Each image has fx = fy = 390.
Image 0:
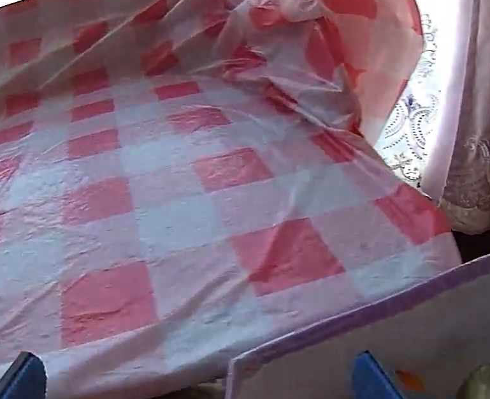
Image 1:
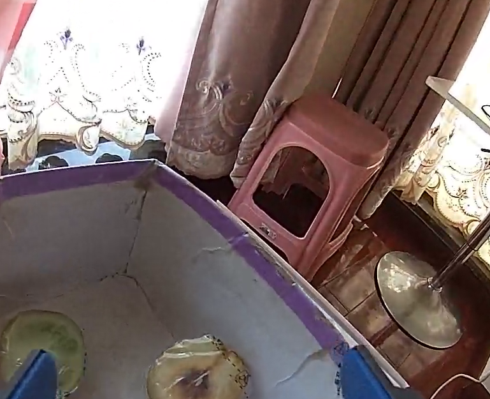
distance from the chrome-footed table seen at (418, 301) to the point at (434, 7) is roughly 100.2 cm
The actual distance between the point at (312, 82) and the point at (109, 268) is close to 101.9 cm.
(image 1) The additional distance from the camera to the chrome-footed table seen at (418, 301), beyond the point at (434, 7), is 25.3 cm.
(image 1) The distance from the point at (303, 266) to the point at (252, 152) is 35.8 cm.
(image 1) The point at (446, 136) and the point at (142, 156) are 109.1 cm apart.
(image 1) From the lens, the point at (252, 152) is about 110.1 cm away.
